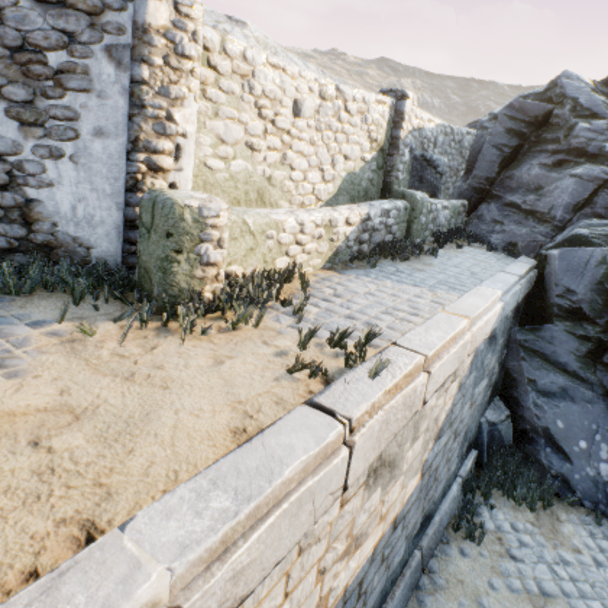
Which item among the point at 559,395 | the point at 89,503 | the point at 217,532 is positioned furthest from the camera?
the point at 559,395

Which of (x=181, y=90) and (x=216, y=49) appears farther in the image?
(x=216, y=49)

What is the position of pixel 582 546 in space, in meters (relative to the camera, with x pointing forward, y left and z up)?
(6.94, -4.15, -3.55)

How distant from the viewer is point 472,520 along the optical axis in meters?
7.04

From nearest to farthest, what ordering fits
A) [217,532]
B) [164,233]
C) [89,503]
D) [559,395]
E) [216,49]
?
[217,532], [89,503], [164,233], [216,49], [559,395]

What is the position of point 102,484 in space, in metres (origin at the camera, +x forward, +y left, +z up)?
(2.70, 1.04, -0.92)

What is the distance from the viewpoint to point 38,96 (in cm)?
486

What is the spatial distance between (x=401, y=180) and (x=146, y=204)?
670 centimetres

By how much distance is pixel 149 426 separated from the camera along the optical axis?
3193mm

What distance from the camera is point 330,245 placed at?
23.7ft

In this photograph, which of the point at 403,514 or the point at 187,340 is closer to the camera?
the point at 187,340

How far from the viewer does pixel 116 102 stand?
4.84m

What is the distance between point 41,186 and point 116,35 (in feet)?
5.86

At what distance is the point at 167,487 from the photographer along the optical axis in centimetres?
272

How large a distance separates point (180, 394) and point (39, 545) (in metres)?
1.32

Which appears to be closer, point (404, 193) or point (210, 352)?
point (210, 352)

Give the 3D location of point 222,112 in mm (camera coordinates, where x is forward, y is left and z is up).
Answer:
(5720, 1018, 2438)

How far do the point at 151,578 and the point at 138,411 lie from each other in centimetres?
139

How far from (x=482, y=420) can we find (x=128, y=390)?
666 cm

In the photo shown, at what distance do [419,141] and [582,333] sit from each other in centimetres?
570

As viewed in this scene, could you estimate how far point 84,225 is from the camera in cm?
531

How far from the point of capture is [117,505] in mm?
2577

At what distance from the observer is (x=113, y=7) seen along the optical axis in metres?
4.52
